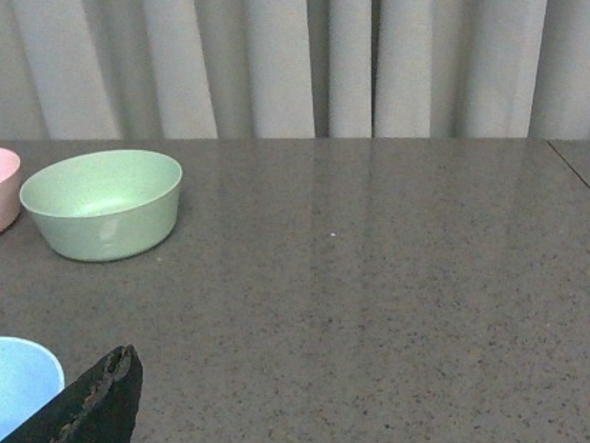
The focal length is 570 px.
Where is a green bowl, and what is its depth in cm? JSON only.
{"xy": [122, 219], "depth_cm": 38.7}
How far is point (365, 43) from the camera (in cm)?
58.1
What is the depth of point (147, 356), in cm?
32.6
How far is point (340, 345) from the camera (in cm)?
33.4
